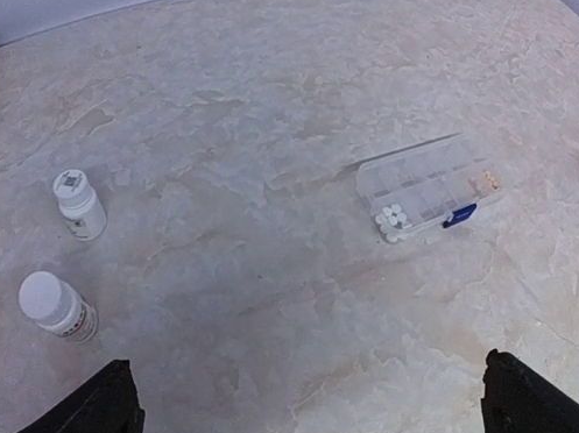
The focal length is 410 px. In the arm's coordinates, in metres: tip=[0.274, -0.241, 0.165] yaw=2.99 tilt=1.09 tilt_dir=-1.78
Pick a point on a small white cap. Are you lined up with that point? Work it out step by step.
Small white cap: pixel (72, 189)
Going straight down, the gripper lands at: (280, 419)
Gap right in the image ~ -0.144 m
Gap up in the image ~ 0.127 m
Image right, in the arm's axes = (cos(yaw), sin(yaw)) = (cos(2.99), sin(2.99)) = (-0.989, 0.151)
Image up, in the arm's axes = (-sin(yaw), cos(yaw)) = (-0.151, -0.989)
Move = gap right * image right + gap up * image up = -0.144 * (-0.989, 0.151) + 0.127 * (-0.151, -0.989) = (0.123, -0.147) m
Goal = tip + move = (0.274, -0.241) + (0.123, -0.147) = (0.397, -0.388) m
Length of the move = sqrt(0.123**2 + (-0.147)**2) = 0.192 m
Lined up (within 0.02 m)? 0.192 >= 0.02, so no
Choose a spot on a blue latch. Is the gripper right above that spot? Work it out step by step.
Blue latch: pixel (463, 214)
Going straight down, the gripper lands at: (280, 419)
Gap right in the image ~ 0.137 m
Gap up in the image ~ 0.141 m
Image right, in the arm's axes = (cos(yaw), sin(yaw)) = (cos(2.99), sin(2.99)) = (-0.989, 0.151)
Image up, in the arm's axes = (-sin(yaw), cos(yaw)) = (-0.151, -0.989)
Move = gap right * image right + gap up * image up = 0.137 * (-0.989, 0.151) + 0.141 * (-0.151, -0.989) = (-0.157, -0.119) m
Goal = tip + move = (0.274, -0.241) + (-0.157, -0.119) = (0.117, -0.360) m
Length of the move = sqrt((-0.157)**2 + (-0.119)**2) = 0.197 m
Lined up (within 0.02 m)? 0.197 >= 0.02, so no
